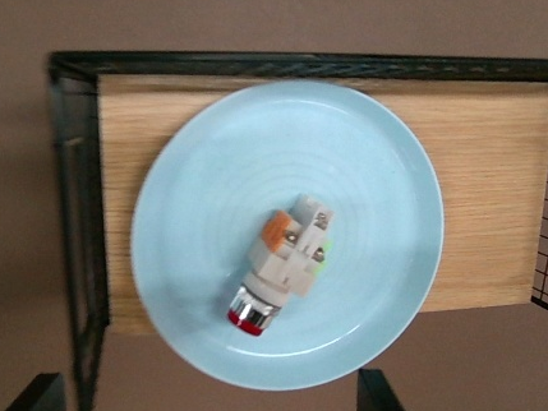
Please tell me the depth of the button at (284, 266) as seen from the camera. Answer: 28.2 cm
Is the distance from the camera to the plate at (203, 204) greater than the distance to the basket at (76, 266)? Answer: yes
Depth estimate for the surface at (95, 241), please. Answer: 27.6 cm
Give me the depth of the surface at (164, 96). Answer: 26.5 cm
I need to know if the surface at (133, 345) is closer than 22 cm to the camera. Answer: no
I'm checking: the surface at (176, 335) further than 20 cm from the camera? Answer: yes
